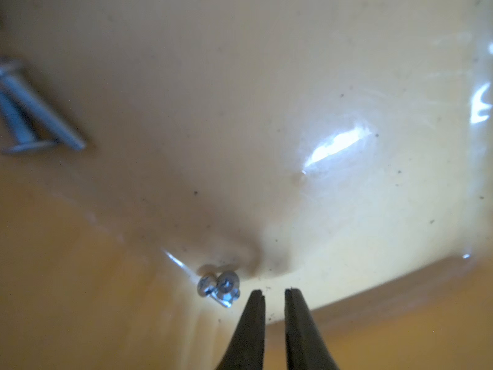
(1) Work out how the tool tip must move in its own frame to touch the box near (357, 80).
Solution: Right by 26 mm, then up by 85 mm, then forward by 7 mm
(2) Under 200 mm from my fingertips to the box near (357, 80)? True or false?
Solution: True
